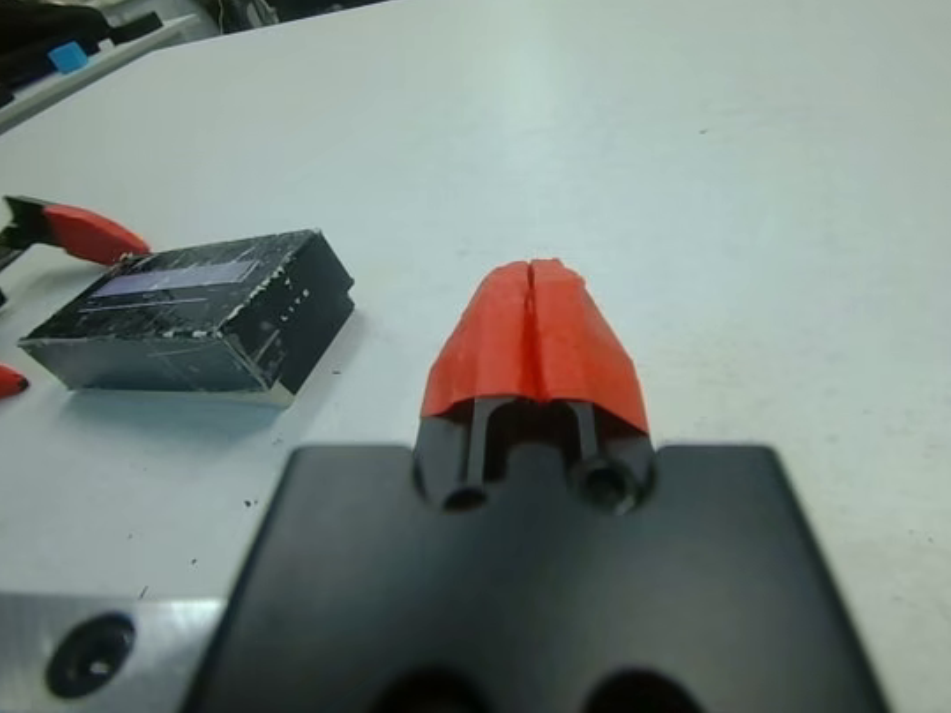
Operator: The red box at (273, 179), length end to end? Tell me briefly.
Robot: I can't answer that: there isn't a red box in the photo.
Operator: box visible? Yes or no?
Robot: yes
